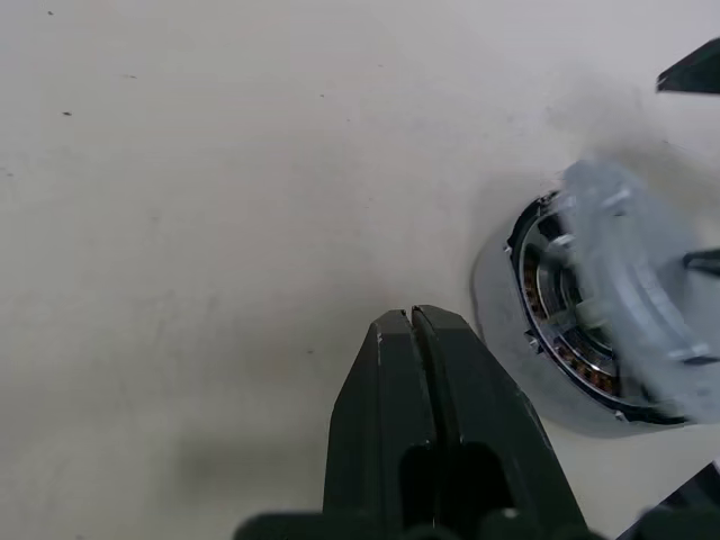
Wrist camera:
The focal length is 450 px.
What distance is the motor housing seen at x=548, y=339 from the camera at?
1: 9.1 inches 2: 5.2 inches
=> 2: 5.2 inches
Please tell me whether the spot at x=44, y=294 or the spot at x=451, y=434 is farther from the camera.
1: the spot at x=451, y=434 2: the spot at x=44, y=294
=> 2: the spot at x=44, y=294
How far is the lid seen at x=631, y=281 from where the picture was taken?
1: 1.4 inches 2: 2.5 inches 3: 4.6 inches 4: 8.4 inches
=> 3: 4.6 inches
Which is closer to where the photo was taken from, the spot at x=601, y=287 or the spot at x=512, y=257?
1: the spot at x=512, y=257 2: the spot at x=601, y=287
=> 2: the spot at x=601, y=287
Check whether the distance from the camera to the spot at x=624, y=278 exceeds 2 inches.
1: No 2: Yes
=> 2: Yes
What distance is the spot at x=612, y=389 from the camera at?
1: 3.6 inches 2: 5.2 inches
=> 2: 5.2 inches
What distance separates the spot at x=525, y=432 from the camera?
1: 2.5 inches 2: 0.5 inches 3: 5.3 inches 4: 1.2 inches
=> 1: 2.5 inches
